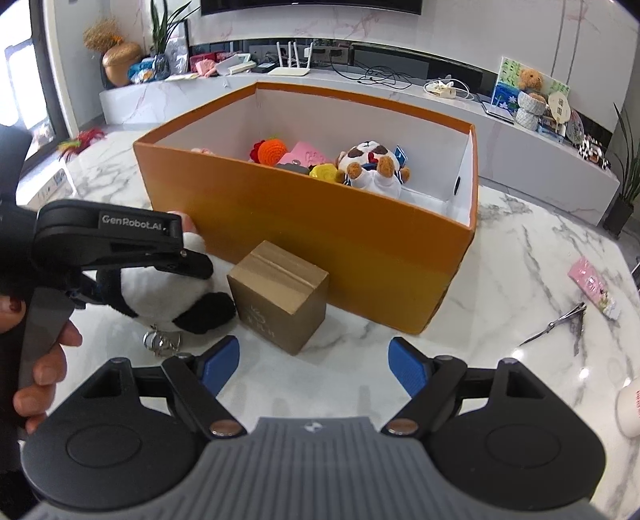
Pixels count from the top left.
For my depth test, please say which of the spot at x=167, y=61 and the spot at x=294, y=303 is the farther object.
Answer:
spot at x=167, y=61
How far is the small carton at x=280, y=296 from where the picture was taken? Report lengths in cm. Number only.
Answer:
19.0
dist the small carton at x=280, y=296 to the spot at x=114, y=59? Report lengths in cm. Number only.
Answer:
229.7
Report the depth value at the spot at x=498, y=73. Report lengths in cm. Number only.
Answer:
106.9
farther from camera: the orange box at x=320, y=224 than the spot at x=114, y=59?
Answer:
nope
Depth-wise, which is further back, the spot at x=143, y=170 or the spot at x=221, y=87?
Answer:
spot at x=221, y=87
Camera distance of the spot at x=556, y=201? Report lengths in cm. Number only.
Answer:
114.2
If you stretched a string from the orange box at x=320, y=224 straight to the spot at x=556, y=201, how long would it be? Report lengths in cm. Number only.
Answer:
153.8
